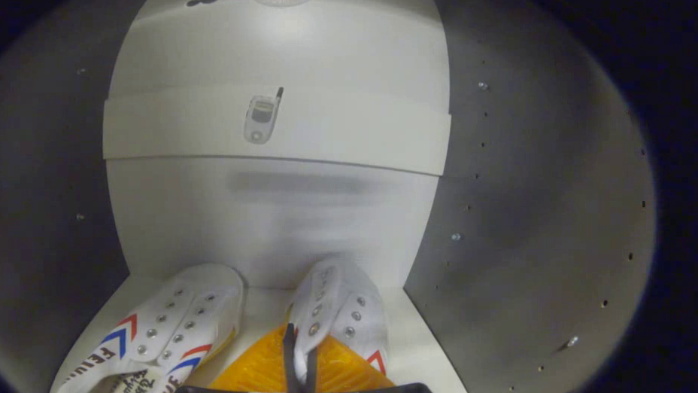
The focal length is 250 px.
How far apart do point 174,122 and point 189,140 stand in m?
0.03

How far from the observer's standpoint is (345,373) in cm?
8.0

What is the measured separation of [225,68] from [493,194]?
248 millimetres

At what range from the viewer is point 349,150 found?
0.22 m

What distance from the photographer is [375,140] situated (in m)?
0.22

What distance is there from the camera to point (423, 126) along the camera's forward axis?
0.22m

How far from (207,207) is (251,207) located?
0.142 ft

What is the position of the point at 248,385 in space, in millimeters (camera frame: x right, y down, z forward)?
(-35, 84, 62)

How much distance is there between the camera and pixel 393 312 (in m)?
0.24

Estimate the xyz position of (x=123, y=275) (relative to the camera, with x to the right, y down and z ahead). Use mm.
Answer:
(-262, 98, 185)

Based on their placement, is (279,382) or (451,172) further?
(451,172)

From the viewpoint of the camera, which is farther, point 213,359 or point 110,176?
point 110,176

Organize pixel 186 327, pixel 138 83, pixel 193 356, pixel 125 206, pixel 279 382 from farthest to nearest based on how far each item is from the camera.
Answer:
pixel 125 206, pixel 138 83, pixel 186 327, pixel 193 356, pixel 279 382

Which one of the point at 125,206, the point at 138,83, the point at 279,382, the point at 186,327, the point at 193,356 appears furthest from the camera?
the point at 125,206

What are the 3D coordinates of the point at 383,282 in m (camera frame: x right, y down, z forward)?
(0.045, 0.115, 0.274)

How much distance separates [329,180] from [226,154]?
0.09 meters

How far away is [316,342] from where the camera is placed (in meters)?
0.10

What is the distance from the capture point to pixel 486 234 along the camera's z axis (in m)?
0.17

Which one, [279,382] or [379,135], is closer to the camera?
[279,382]

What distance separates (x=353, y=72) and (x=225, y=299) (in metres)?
0.25

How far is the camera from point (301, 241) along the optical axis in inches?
9.18

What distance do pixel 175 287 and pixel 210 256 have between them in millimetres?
58

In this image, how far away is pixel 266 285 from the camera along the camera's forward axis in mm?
242
